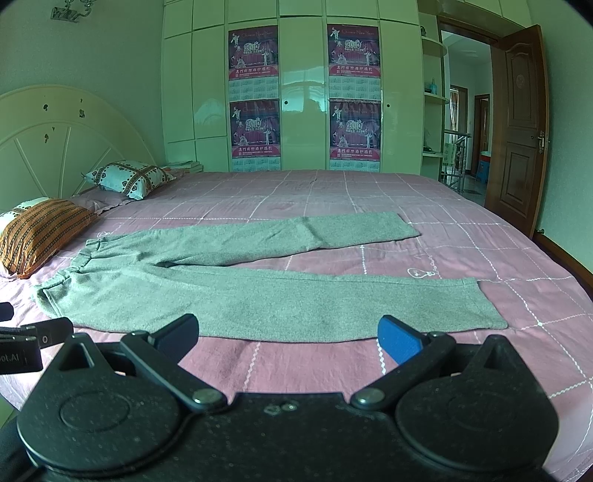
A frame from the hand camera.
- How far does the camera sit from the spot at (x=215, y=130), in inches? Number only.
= 80
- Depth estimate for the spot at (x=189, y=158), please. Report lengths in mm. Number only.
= 2144
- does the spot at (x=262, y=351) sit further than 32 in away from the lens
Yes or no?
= no
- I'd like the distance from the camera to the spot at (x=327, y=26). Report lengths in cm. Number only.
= 157
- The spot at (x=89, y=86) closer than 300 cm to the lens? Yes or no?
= yes
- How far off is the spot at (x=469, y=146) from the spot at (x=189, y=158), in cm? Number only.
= 497
